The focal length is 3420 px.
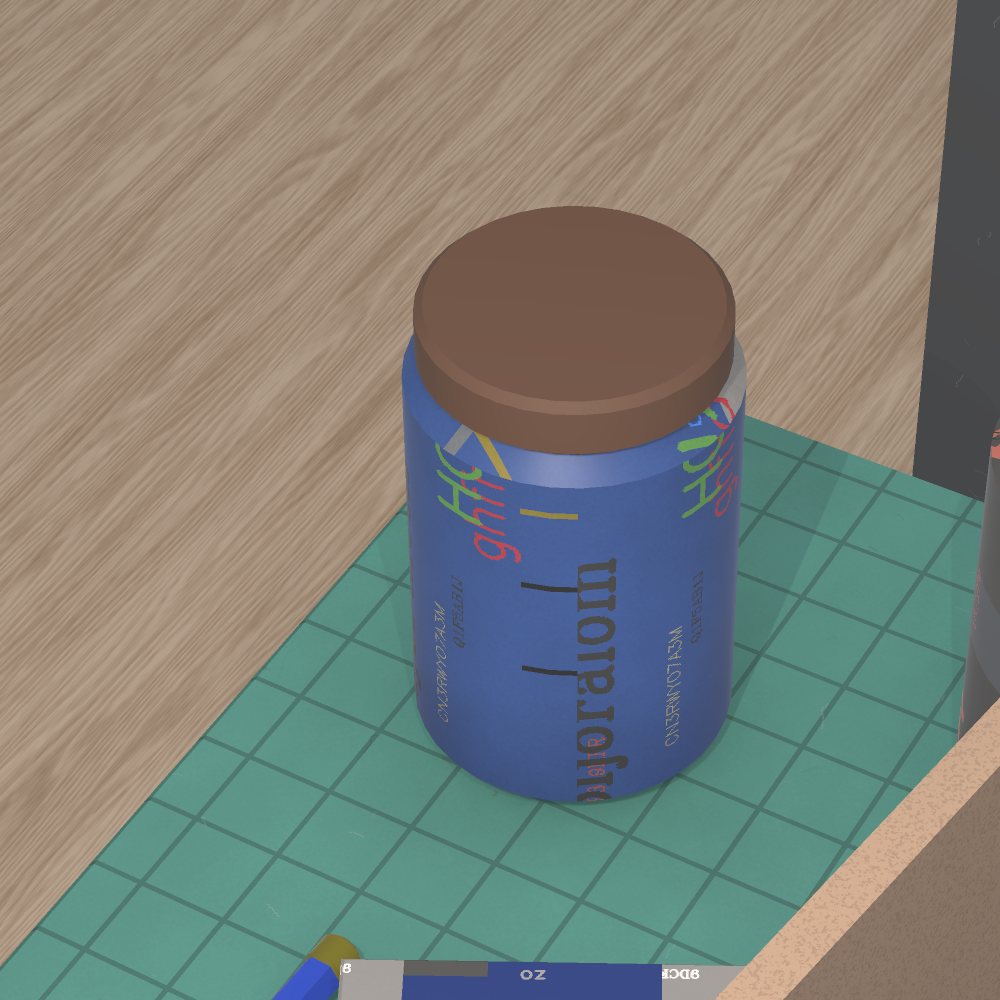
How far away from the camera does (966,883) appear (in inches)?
23.16

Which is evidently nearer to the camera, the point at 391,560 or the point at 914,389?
the point at 391,560

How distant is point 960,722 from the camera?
0.782 m

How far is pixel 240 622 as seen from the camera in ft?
6.785

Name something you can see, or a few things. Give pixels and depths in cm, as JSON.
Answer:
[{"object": "jar", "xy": [573, 501], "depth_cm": 72.5}]

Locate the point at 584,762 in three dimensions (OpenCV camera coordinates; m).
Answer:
(0.019, 0.060, 0.781)

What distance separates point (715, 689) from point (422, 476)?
0.307ft

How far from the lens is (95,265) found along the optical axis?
2318mm

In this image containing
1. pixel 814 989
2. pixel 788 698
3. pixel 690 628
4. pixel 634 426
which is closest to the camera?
pixel 814 989

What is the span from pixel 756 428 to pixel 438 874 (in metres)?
0.172

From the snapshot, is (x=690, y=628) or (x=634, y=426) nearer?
(x=634, y=426)

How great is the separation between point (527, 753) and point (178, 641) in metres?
1.292

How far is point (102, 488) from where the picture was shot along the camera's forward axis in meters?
2.156

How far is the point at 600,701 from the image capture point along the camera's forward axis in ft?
2.518

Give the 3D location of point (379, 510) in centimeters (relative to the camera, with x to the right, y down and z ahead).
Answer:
(-7.5, 0.7, 213.8)

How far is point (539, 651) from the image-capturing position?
75.7cm

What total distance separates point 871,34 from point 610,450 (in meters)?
1.829

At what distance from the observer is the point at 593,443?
0.718 m
